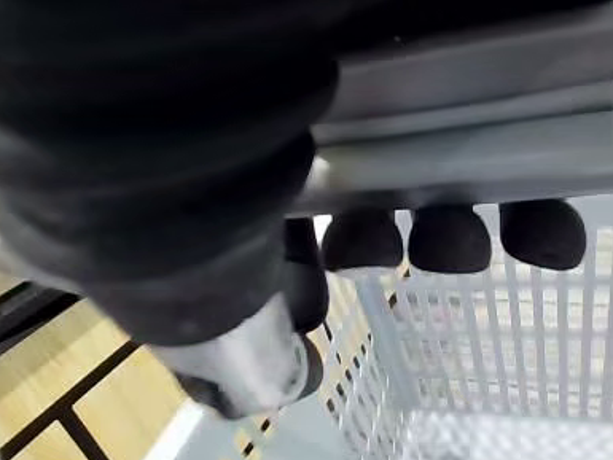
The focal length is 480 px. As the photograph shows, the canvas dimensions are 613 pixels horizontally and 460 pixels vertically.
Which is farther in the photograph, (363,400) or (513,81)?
(363,400)

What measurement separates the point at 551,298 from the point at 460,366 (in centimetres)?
8.9

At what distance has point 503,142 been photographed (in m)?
0.080

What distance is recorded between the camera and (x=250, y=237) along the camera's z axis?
6.5cm

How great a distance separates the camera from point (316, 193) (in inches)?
3.77

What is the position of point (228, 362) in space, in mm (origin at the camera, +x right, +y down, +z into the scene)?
(-13, 22, 79)

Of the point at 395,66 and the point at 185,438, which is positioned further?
the point at 185,438

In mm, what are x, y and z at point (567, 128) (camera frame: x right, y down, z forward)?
(43, -17, 76)

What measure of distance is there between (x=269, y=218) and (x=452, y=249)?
4.7cm

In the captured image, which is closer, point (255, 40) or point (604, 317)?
point (255, 40)

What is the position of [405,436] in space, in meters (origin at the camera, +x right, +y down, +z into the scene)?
(0.077, 0.161, 0.360)

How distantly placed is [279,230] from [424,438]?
340mm

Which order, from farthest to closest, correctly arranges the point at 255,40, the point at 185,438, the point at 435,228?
the point at 185,438 → the point at 435,228 → the point at 255,40

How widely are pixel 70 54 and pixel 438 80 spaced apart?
53mm

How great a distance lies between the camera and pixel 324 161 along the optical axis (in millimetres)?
93

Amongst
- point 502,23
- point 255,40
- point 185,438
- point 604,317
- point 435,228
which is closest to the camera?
point 255,40

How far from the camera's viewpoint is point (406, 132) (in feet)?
0.282

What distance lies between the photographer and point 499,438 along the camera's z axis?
33.9 centimetres

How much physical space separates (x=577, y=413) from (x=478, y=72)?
33.9cm

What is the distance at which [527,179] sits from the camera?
80mm

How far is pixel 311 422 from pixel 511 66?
0.233 metres

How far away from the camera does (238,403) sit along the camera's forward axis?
0.087 metres

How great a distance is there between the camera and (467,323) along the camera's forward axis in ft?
1.067
